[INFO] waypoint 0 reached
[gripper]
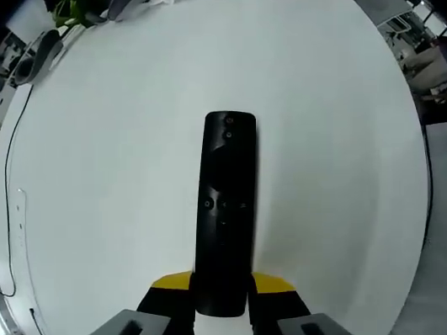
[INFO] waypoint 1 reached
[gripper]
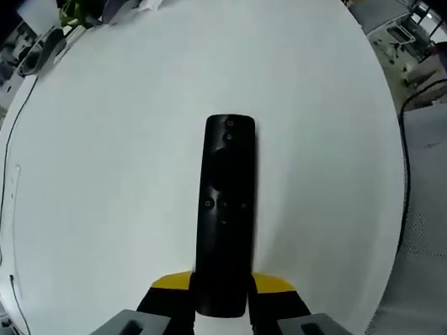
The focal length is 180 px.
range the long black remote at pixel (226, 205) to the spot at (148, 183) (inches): 2.8
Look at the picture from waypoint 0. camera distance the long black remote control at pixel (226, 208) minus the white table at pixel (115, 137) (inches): -1.5
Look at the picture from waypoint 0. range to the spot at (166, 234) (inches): 4.9
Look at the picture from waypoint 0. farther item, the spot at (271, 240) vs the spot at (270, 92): spot at (270, 92)
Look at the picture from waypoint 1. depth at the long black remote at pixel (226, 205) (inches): 4.3
